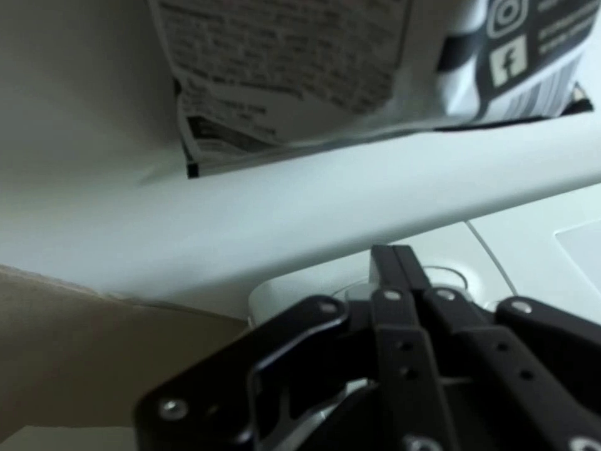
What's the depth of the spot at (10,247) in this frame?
158 mm
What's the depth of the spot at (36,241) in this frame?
160 mm
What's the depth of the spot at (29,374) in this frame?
213 mm
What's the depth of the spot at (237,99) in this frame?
109 mm
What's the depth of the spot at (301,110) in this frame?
105 mm
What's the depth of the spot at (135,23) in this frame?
117 mm
